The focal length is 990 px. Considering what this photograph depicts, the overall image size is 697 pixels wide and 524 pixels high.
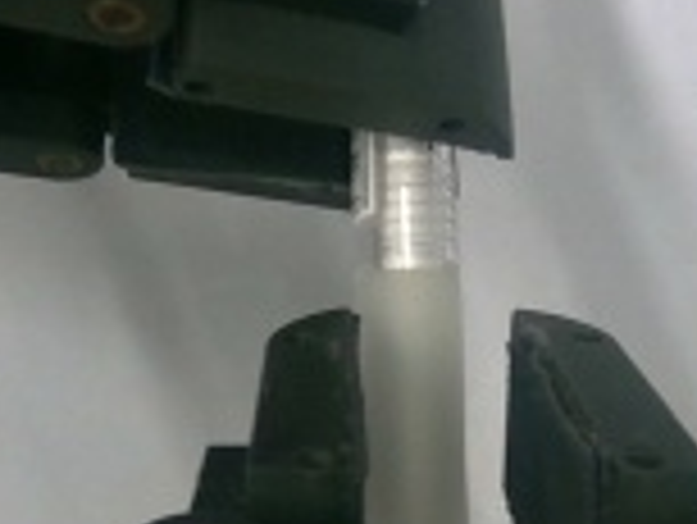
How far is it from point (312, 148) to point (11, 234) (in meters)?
0.09

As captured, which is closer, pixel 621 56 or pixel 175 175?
pixel 175 175

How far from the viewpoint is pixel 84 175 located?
12.4 centimetres

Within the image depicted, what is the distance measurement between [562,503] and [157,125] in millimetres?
67

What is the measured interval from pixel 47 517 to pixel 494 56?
0.436 ft

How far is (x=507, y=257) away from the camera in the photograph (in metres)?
0.17

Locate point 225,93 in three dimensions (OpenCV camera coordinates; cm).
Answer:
(-1.3, -1.7, 10.2)

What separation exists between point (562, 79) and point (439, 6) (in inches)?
3.11

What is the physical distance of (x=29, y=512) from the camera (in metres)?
0.19

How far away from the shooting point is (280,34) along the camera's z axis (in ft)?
0.31

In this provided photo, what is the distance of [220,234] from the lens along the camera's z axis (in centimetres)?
18.1

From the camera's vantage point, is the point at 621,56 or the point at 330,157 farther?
the point at 621,56

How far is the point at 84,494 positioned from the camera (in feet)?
0.60

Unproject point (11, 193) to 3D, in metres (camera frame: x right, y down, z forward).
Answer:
(-0.066, -0.013, 0.194)

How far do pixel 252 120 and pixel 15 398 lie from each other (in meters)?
0.10

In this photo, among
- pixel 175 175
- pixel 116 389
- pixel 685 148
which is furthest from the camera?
pixel 116 389

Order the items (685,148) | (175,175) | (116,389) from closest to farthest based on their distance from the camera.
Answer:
(175,175)
(685,148)
(116,389)

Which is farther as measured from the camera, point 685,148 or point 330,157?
point 685,148

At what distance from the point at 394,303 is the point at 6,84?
2.21 inches

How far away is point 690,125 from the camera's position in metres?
0.16

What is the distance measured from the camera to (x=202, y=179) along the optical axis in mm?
123

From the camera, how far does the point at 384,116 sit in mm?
90

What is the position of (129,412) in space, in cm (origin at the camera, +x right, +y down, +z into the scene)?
(-4.1, 2.8, 18.3)
